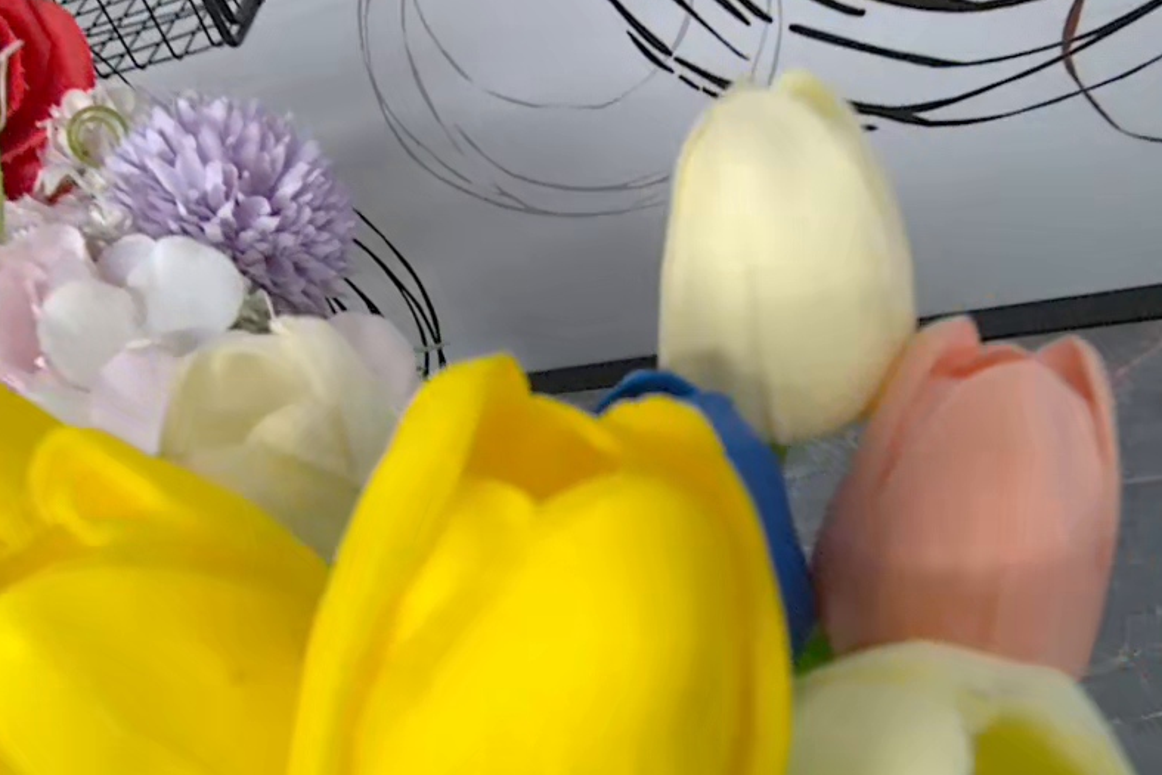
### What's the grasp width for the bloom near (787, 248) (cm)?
approximately 3.0 cm

